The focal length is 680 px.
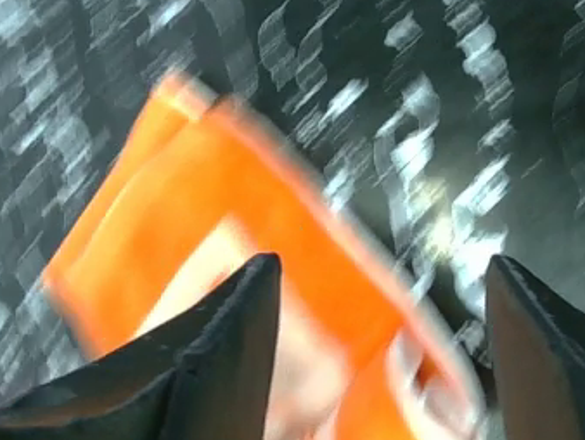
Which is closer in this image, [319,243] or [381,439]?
[381,439]

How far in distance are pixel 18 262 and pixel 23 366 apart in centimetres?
7.8

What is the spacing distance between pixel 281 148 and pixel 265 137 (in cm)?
1.2

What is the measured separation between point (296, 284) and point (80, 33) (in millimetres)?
226

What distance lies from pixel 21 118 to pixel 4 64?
1.55 inches

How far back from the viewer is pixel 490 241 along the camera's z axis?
328mm

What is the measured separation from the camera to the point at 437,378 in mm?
306

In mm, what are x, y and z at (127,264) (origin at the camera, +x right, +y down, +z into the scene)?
(-96, 26, 420)

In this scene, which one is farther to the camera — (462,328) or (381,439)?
(462,328)

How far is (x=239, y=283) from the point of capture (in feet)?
0.427

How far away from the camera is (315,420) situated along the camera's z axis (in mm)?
346

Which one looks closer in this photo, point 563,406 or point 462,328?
point 563,406

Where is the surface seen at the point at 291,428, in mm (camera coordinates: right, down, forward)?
(0, 105, 352)

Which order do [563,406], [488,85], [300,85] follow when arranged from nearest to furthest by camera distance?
[563,406]
[488,85]
[300,85]

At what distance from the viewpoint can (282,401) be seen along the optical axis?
357 millimetres

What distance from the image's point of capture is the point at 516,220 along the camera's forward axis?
31.9 centimetres

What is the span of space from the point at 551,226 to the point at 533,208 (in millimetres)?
12

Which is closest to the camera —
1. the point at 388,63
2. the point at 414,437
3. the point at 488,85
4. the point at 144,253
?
the point at 414,437

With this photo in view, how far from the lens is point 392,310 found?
343mm

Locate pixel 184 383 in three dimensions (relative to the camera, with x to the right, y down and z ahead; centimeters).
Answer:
(-1.3, 2.0, 8.6)

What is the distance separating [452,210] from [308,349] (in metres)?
0.103

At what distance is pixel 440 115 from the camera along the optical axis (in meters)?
0.331

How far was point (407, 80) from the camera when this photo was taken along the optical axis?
338mm
